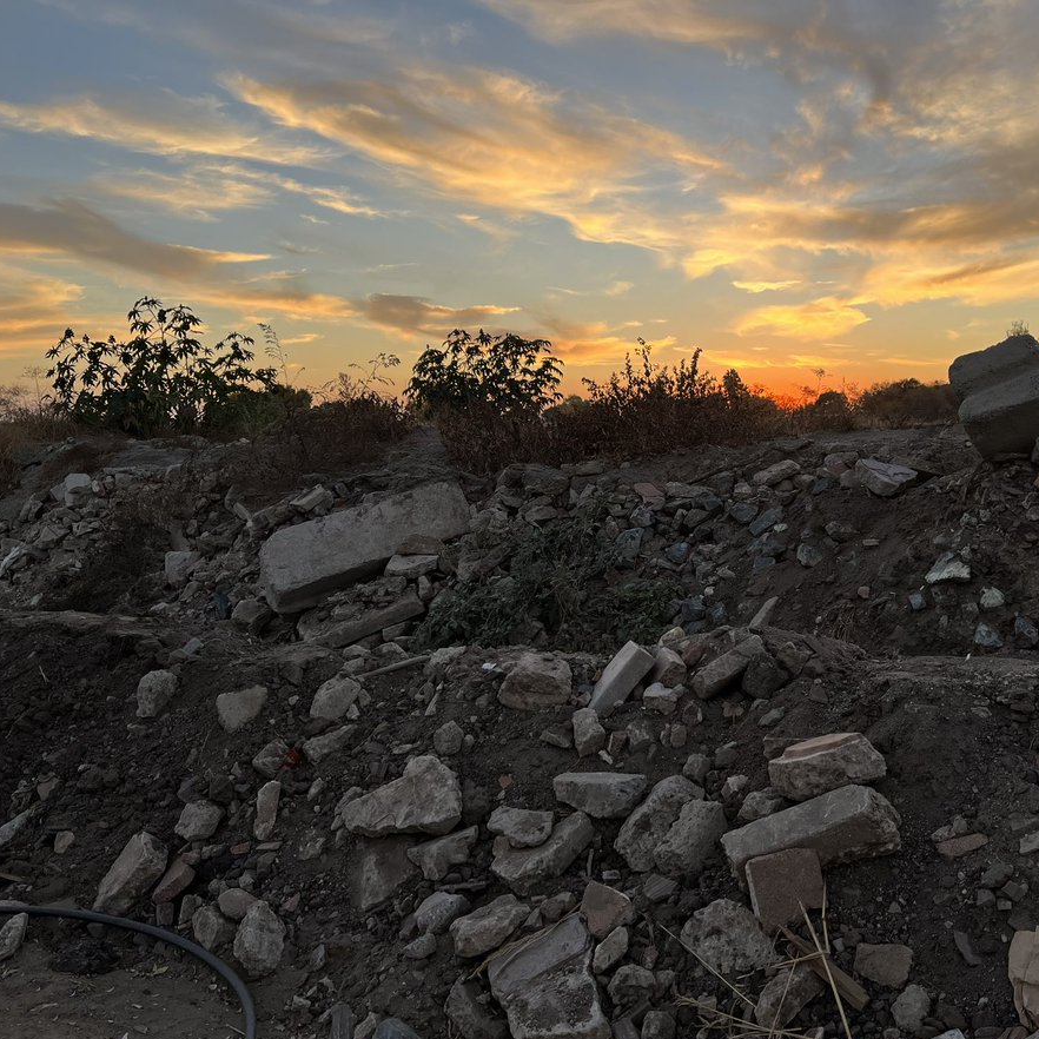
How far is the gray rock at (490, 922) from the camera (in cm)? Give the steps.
Opposite edges: (453, 947), (529, 907)
Real size ≈ 29.1 cm
Size in pixels = √((529 - 453)² + (947 - 907)²) = 86 px
Focal length ≈ 960 px
Distance = focal length · real size / size in pixels = 960 · 29.1 / 86 = 324.8 cm
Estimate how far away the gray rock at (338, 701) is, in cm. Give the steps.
Opposite edges: (351, 677), (317, 719)
Real size ≈ 24.8 cm
Size in pixels = √((351 - 317)² + (719 - 677)²) = 54 px
Distance = focal length · real size / size in pixels = 960 · 24.8 / 54 = 440.9 cm
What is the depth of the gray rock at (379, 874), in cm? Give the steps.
Opposite edges: (368, 840), (368, 911)
Real size ≈ 27.5 cm
Size in pixels = 911 - 840 = 71 px
Distance = focal length · real size / size in pixels = 960 · 27.5 / 71 = 371.8 cm
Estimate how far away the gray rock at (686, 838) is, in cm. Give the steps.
Opposite edges: (716, 801), (668, 876)
Real size ≈ 30.3 cm
Size in pixels = √((716 - 668)² + (876 - 801)²) = 89 px
Distance = focal length · real size / size in pixels = 960 · 30.3 / 89 = 326.8 cm
